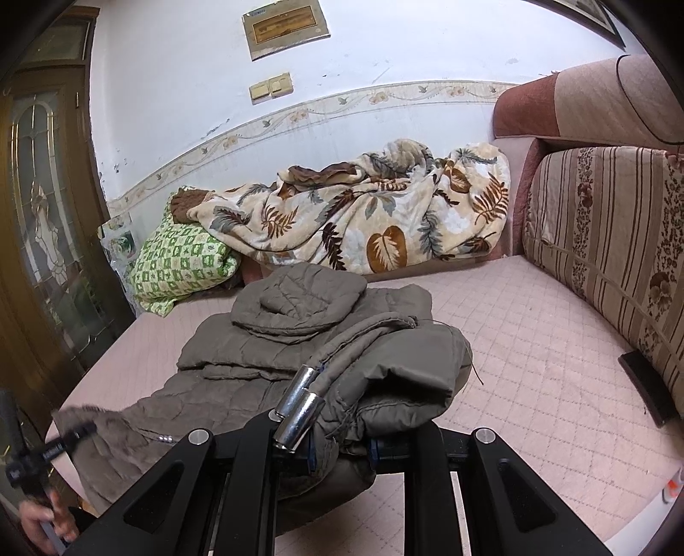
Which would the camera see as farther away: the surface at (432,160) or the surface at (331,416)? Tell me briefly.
Looks like the surface at (432,160).
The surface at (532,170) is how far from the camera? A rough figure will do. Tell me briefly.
It's roughly 53 centimetres from the lens.
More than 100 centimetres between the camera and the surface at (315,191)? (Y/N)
N.
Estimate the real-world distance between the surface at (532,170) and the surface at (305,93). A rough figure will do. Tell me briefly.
I'd say 82 centimetres.
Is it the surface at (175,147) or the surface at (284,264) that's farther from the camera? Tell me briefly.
The farther one is the surface at (175,147).
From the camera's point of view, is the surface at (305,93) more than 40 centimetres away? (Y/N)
Y.
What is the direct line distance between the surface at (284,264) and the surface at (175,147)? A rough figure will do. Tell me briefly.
I'd say 85 centimetres.
